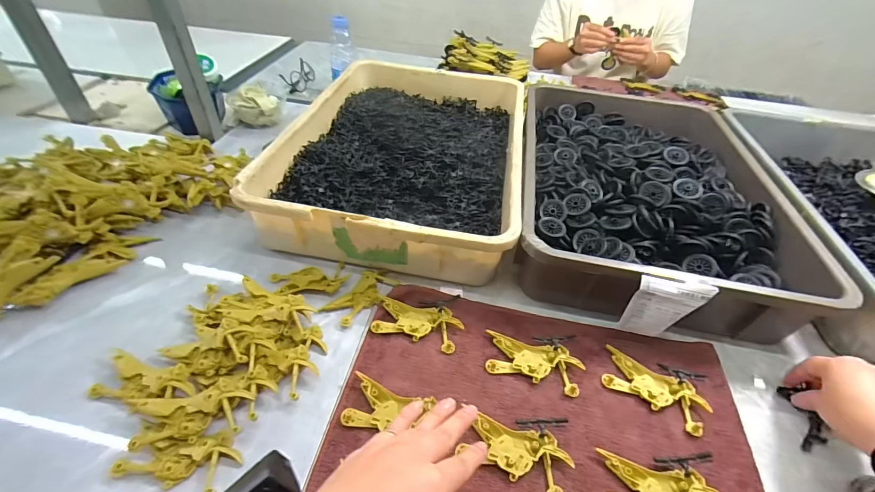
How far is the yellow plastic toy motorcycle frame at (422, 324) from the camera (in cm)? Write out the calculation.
Opposite edges: (380, 302), (464, 327)
Actual size: about 10.2 cm
Size in pixels = sqrt((464 - 380)^2 + (327 - 302)^2) = 88 px
Focal length: about 380 px
Depth = focal length * actual size / size in pixels = 380 * 10.2 / 88 = 44.0 cm
